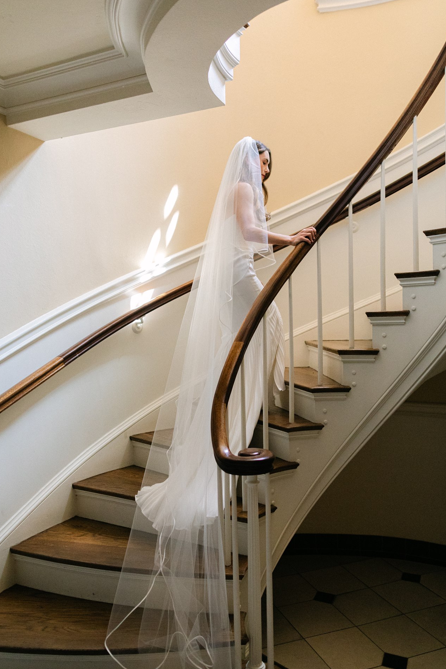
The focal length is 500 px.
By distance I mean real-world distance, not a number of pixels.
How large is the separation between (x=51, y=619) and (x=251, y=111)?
10.7 ft

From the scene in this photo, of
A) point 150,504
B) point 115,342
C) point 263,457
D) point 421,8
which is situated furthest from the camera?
point 421,8

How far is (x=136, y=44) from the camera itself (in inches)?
71.7

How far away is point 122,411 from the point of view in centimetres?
294

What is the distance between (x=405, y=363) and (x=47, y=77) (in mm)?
1961

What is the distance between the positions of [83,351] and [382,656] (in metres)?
2.11

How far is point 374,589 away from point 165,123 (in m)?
3.19

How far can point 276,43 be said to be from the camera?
3.62 meters

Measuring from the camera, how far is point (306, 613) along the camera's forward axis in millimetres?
2820

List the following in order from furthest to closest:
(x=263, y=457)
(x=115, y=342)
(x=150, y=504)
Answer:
(x=115, y=342)
(x=150, y=504)
(x=263, y=457)

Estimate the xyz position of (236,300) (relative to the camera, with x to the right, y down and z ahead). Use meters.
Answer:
(0.07, -0.17, 2.48)

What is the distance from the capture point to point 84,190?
2.71 meters

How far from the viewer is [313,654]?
8.00ft

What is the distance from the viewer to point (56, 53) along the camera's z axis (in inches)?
74.7

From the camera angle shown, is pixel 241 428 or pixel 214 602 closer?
pixel 214 602

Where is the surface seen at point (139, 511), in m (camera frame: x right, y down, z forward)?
(-0.36, 0.77, 2.16)

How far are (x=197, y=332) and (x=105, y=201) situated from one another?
1.09m

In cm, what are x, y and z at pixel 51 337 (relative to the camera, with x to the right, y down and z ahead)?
(-87, 2, 252)

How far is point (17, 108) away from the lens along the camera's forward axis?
2197 mm

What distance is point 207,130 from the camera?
3.40 meters

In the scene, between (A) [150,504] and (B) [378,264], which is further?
(B) [378,264]

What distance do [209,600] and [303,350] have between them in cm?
196

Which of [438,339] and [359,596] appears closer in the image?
[438,339]
